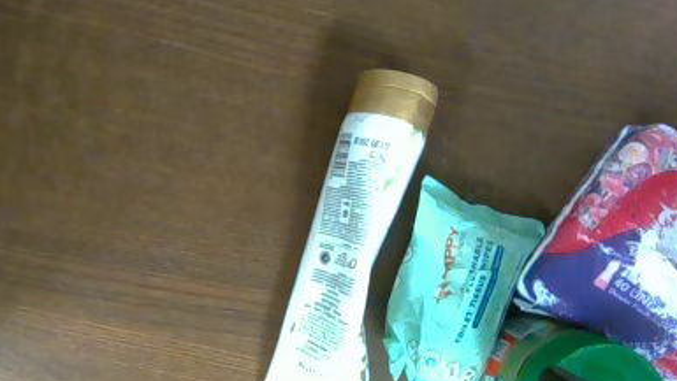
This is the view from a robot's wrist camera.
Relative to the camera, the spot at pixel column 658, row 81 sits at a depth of 0.403 metres.
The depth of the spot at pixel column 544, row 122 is 0.390 metres.
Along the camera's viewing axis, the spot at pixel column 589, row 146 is 0.394 metres out.
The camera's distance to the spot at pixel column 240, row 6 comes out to 0.361 metres.
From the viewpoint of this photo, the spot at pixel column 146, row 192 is 0.345 metres away.
